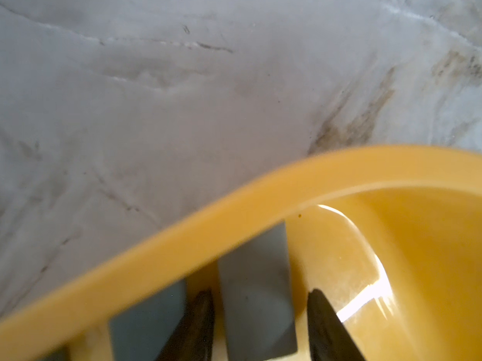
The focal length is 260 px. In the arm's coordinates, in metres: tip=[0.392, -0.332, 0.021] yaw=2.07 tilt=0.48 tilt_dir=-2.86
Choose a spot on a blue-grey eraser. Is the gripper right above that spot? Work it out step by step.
Blue-grey eraser: at (144, 319)
Going straight down, the gripper lands at: (261, 303)
Error right in the picture ≈ -0.039 m
Error up in the picture ≈ 0.001 m
Picture right, in the arm's axes = (cos(yaw), sin(yaw)) = (cos(2.07), sin(2.07)) = (-0.479, 0.878)
Picture up, in the arm's axes = (-sin(yaw), cos(yaw)) = (-0.878, -0.479)
Move = error right × picture right + error up × picture up = -0.039 × (-0.479, 0.878) + 0.001 × (-0.878, -0.479) = (0.018, -0.035) m
New position = tip + move = (0.392, -0.332) + (0.018, -0.035) = (0.410, -0.367) m
Length of the move = √(0.018² + (-0.035)²) = 0.039 m
Lined up (within 0.02 m)? 0.039 ≥ 0.02, so no
